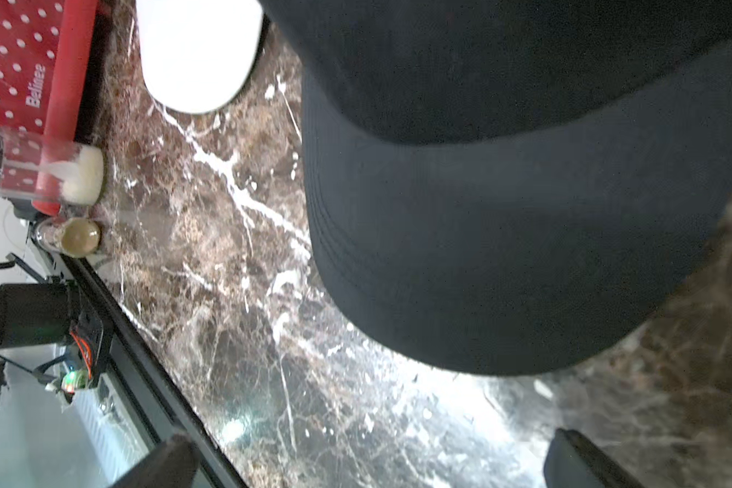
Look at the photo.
With y pointing up, when moving the mouse from the white cap at pixel (198,7) to the small bottle at pixel (70,236), is the vertical offset positive or negative?

negative

Cutting the print down the middle and keeping only the right piece, would you still have most of the white cap at pixel (198,7)?

no

From the camera's view, the space between the white cap at pixel (198,7) and the small bottle at pixel (70,236) lies on which side of the white cap at pixel (198,7), left or right?

left

If the items were listed from top to bottom as they appear in the image, would the small bottle at pixel (70,236) come before the white cap at pixel (198,7)?

no

